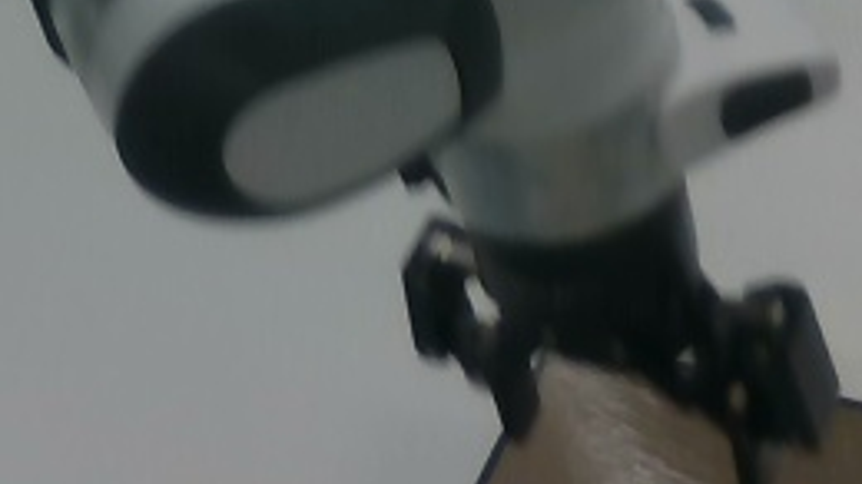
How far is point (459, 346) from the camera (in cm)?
76.4
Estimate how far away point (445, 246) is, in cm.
73.9
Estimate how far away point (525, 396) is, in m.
0.779
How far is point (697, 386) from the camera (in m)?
0.706
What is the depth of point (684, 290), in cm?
67.3
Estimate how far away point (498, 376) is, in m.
0.754
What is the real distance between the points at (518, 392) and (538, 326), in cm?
10.9
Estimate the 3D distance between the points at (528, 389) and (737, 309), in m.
0.124
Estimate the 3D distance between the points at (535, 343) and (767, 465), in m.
0.095
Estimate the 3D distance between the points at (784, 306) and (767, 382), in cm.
2.7
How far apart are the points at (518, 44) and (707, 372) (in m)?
0.198
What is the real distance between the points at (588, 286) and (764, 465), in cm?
12.7
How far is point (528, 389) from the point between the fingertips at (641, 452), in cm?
4.8
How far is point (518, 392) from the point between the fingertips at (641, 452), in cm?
5.0
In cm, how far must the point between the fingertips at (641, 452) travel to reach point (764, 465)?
5.7
